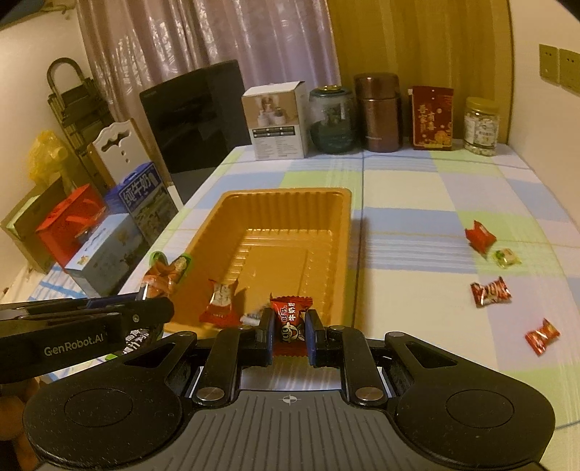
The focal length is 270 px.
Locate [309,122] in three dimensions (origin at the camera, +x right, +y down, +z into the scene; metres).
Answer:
(0.052, -0.320, 0.621)

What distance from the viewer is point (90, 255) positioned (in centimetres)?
66.7

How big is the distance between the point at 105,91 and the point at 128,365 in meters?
2.46

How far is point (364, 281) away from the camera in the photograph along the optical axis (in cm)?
34.5

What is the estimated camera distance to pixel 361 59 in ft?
1.80

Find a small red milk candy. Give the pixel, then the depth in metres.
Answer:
(290, 319), 0.133 metres

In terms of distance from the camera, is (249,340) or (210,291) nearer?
(249,340)

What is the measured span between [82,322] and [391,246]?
15.00 inches

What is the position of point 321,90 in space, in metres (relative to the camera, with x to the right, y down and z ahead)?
(0.081, -0.390, 0.573)

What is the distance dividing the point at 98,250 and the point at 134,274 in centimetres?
38.9

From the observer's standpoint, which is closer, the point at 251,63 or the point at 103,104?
the point at 251,63

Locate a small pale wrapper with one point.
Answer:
(250,319)

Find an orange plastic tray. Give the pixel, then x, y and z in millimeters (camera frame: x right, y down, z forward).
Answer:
(337,203), at (75, -73, 405)

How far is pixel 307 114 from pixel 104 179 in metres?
1.14

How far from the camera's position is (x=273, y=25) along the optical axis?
44.61 inches

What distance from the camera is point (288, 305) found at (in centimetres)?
14.2

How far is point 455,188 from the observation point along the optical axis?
0.46m

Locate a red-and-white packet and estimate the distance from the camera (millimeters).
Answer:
[219, 301], 323 millimeters

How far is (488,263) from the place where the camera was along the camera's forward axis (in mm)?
313

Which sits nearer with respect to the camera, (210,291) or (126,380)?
(126,380)

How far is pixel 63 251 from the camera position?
0.87m
